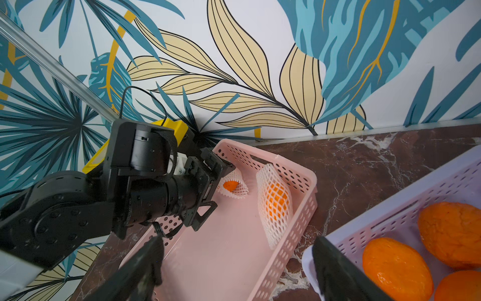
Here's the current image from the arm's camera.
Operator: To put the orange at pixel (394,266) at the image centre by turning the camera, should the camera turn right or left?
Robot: right
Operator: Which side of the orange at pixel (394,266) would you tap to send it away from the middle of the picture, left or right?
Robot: left
